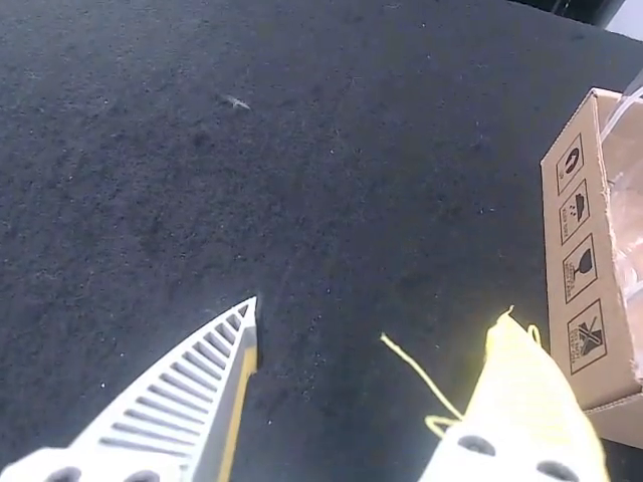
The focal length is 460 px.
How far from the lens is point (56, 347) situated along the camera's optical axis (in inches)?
7.06

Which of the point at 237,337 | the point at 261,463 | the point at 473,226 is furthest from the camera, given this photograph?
the point at 473,226

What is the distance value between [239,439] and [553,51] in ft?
0.895

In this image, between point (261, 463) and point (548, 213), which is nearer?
point (261, 463)

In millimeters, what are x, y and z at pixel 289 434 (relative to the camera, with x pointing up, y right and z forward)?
(-74, -8, 171)

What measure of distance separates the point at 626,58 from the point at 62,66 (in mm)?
324

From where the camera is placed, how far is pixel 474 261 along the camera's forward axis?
21.4 cm

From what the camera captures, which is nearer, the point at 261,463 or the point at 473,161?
the point at 261,463

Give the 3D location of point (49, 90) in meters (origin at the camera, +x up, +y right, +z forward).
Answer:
(0.073, -0.131, 0.230)

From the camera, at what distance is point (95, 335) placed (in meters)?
0.183

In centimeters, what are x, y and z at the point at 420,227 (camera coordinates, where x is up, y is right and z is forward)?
(0.4, 5.3, 22.0)

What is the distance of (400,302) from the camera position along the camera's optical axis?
0.202m

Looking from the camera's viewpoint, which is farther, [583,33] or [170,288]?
[583,33]

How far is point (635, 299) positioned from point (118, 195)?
0.241 m

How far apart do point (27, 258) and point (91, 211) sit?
0.032 metres

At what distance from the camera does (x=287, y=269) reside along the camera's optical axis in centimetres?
20.4

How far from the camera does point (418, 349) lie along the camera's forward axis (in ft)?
0.629

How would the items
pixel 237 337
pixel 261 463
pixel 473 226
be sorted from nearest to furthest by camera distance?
pixel 237 337 < pixel 261 463 < pixel 473 226

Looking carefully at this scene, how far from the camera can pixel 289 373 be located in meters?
0.182

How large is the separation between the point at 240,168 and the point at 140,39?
0.097 metres

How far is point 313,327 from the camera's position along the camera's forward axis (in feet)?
0.631

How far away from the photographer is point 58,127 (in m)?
0.223

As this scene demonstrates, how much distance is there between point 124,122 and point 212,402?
0.178 meters
